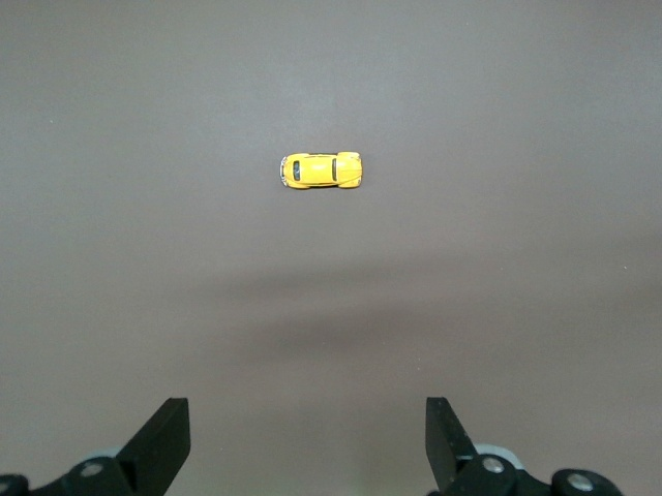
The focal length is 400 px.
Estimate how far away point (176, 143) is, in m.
0.543
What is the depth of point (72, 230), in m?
0.560
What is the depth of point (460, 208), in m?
0.572
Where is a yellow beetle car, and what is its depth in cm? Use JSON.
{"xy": [304, 171], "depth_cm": 52.7}
